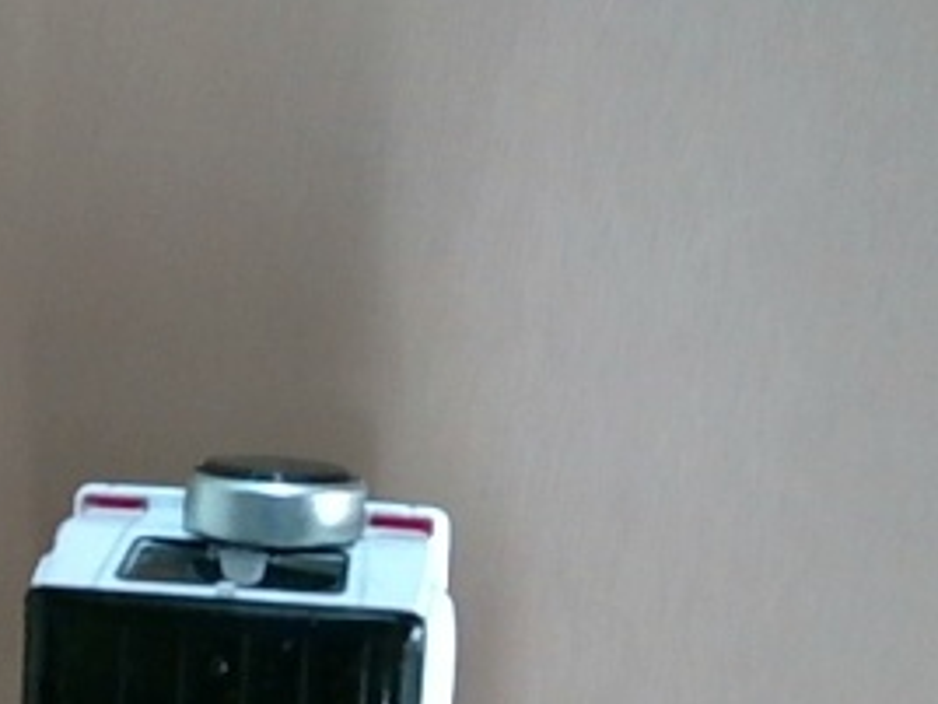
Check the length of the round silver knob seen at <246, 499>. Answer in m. ~0.019 m
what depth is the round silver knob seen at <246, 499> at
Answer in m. ~0.143 m
